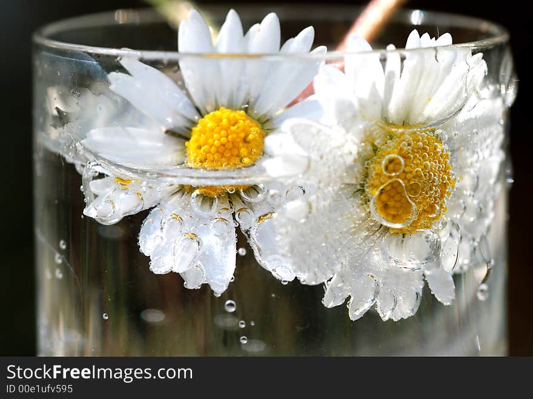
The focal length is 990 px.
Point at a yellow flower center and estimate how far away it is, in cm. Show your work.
Location: (410, 181)
Edge pixels: (398, 231), (421, 132)
Size in pixels = sqrt((421 - 398)**2 + (231 - 132)**2) = 102 px
True size ~ 1.2 cm
Distance = focal length * true size / size in pixels = 990 * 1.2 / 102 = 11.6 cm
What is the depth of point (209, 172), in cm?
11.8
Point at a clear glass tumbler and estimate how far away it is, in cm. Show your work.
Location: (248, 198)
Edge pixels: (37, 187), (506, 191)
Size in pixels = sqrt((506 - 37)**2 + (191 - 187)**2) = 469 px
True size ~ 5.9 cm
Distance = focal length * true size / size in pixels = 990 * 5.9 / 469 = 12.5 cm
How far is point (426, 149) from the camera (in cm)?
12.0
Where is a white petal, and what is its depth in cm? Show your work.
Location: (197, 65)
Edge pixels: (191, 11), (206, 112)
Size in pixels = sqrt((206 - 191)**2 + (112 - 11)**2) = 102 px
True size ~ 1.3 cm
Distance = focal length * true size / size in pixels = 990 * 1.3 / 102 = 12.6 cm
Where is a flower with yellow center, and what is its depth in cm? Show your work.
Location: (394, 175)
Edge pixels: (355, 318), (430, 37)
Size in pixels = sqrt((430 - 355)**2 + (318 - 37)**2) = 291 px
True size ~ 3.5 cm
Distance = focal length * true size / size in pixels = 990 * 3.5 / 291 = 11.9 cm
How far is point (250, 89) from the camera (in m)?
0.121
